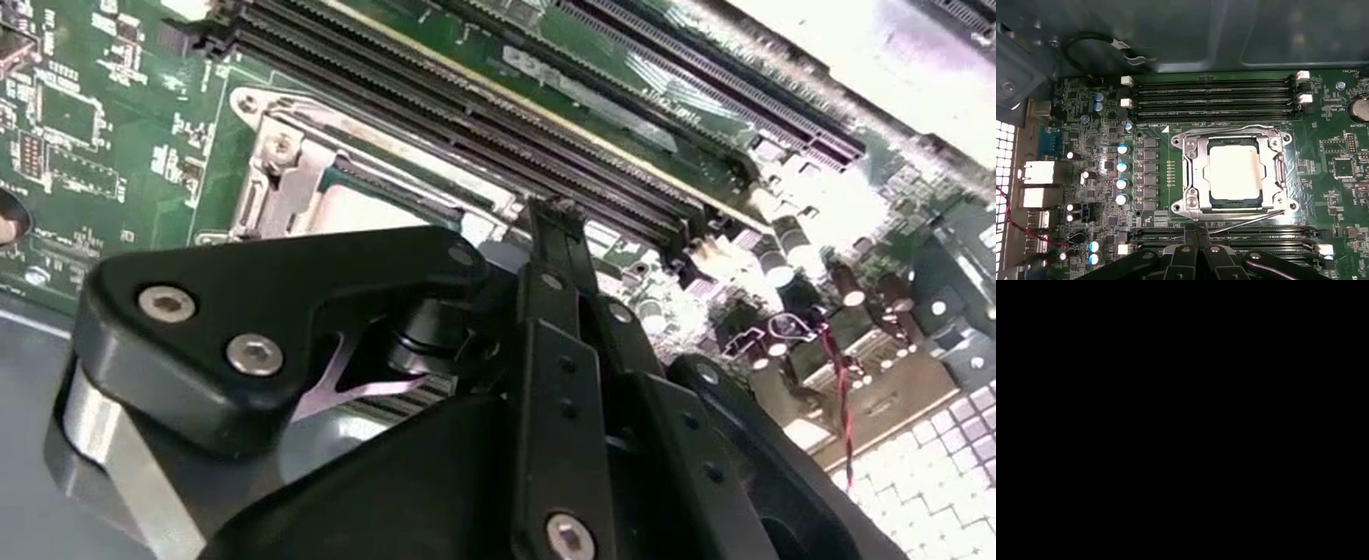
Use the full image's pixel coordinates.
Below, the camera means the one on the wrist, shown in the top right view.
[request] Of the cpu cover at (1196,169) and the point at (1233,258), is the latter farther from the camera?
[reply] No.
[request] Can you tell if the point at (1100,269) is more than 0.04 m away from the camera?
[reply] Yes.
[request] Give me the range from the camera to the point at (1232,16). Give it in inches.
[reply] 5.7 in.
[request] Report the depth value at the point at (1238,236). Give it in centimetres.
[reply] 18.1 cm.
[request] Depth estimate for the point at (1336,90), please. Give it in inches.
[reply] 8.0 in.
